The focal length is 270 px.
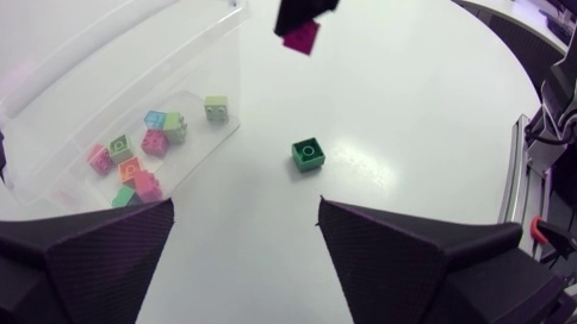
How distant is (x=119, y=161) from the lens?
8.33 inches

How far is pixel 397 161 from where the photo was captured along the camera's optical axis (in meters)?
0.342

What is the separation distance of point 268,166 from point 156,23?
0.853 feet

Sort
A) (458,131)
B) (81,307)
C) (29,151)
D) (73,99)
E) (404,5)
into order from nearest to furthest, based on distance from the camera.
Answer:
(81,307)
(29,151)
(73,99)
(458,131)
(404,5)

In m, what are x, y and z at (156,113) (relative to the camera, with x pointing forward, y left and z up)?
(0.220, 0.118, 0.043)

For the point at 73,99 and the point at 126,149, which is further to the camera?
the point at 73,99

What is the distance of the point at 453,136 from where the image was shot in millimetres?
364

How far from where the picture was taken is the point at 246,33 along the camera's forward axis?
1.669 feet

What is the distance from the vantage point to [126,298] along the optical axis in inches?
2.46

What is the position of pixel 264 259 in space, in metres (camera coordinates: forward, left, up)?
(0.277, 0.023, -0.105)

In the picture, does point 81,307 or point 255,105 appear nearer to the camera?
point 81,307

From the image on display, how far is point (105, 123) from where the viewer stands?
0.161 metres

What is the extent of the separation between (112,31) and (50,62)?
0.094 meters

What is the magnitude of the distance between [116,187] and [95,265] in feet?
0.695

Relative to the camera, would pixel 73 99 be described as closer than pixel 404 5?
Yes

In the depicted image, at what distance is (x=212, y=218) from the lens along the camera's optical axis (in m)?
0.301

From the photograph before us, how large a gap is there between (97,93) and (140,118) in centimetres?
15.9

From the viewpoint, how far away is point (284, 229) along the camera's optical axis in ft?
0.969

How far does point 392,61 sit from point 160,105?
0.417m

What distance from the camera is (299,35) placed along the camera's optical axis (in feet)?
0.698

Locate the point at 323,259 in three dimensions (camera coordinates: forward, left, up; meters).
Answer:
(0.277, -0.040, -0.104)

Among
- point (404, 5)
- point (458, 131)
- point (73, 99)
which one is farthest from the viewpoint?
point (404, 5)

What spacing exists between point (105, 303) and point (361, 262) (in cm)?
7.5
